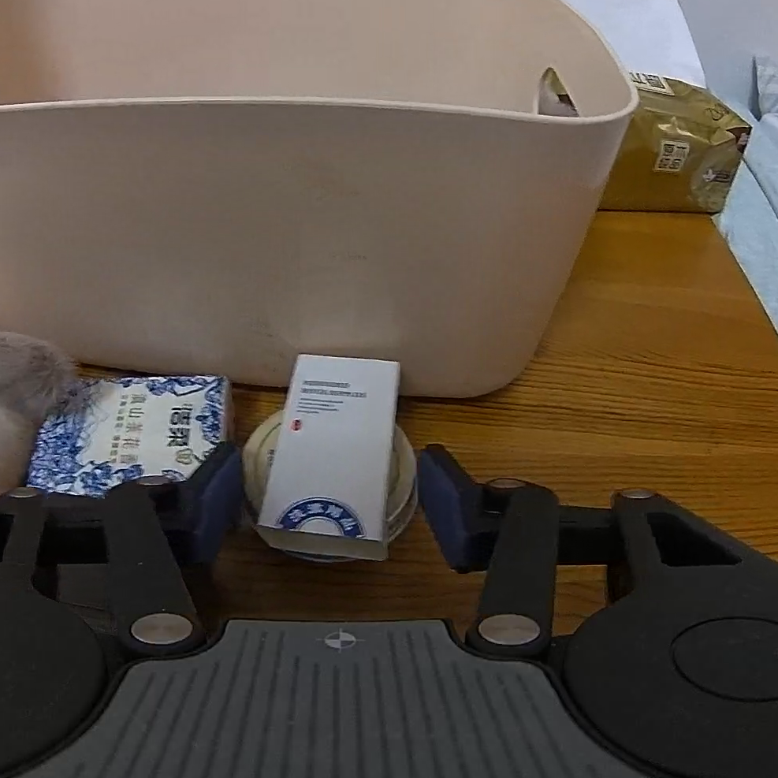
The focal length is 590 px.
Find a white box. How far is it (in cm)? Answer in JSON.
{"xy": [329, 474], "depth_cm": 13.7}
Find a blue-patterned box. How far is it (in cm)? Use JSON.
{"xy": [128, 427], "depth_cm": 17.4}
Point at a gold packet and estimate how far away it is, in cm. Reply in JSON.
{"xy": [683, 143], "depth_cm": 27.3}
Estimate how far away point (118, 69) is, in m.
0.31
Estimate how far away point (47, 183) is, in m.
0.14
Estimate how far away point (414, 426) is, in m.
0.20
